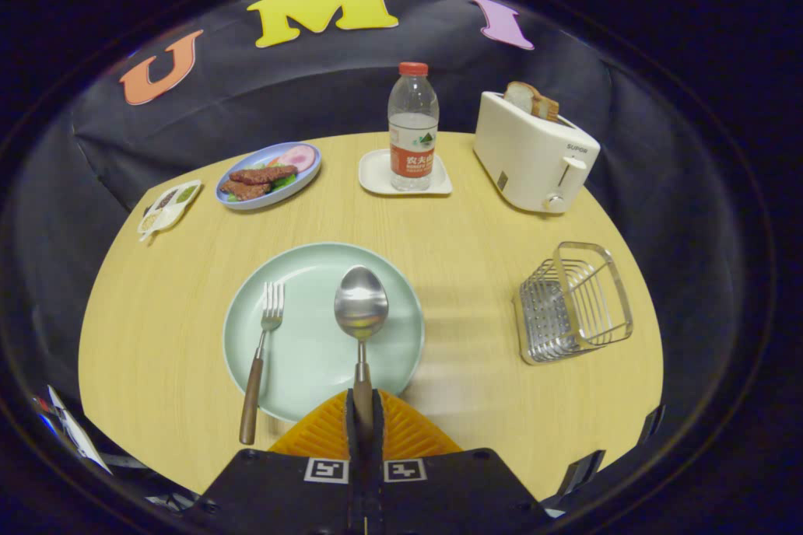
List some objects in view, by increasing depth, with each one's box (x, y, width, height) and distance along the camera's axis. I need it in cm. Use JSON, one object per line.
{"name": "plastic water bottle", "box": [387, 62, 52, 129], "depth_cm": 20.6}
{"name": "white toaster", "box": [473, 92, 127, 121], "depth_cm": 22.2}
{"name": "light green plate", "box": [223, 243, 201, 178], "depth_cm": 23.7}
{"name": "fork with brown handle", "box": [240, 282, 44, 163], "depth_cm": 27.6}
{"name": "brown meat piece", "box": [220, 180, 52, 21], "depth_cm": 35.2}
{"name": "brown meat piece", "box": [230, 166, 67, 18], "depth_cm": 36.0}
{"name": "white square tray", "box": [359, 149, 94, 47], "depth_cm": 38.5}
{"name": "blue oval plate", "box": [216, 142, 105, 68], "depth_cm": 42.6}

